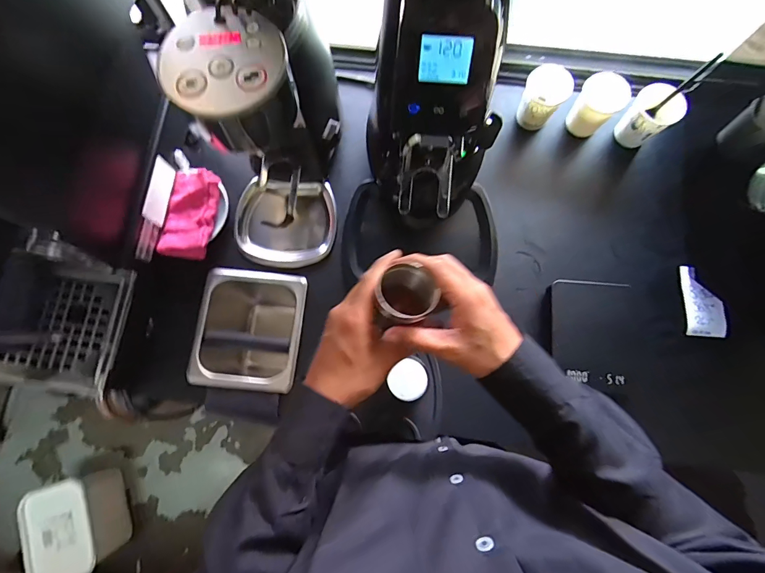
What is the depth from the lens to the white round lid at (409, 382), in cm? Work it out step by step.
Opposite edges: (407, 357), (407, 402)
Real span across the view ≈ 6.3 cm
Span in the image = 402 − 357 = 45 px
Focal length ≈ 390 px
Distance = focal length × real span / span in the image = 390 × 6.3 / 45 = 54.6 cm
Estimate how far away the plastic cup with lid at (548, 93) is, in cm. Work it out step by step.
Opposite edges: (567, 70), (517, 124)
Real span across the view ≈ 12.0 cm
Span in the image = √((567 − 517)² + (124 − 70)²) = 74 px
Distance = focal length × real span / span in the image = 390 × 12.0 / 74 = 63.2 cm
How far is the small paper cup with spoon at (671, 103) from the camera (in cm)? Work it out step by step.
Opposite edges: (614, 128), (721, 57)
Real span across the view ≈ 19.8 cm
Span in the image = √((721 − 614)² + (128 − 57)²) = 128 px
Distance = focal length × real span / span in the image = 390 × 19.8 / 128 = 60.3 cm
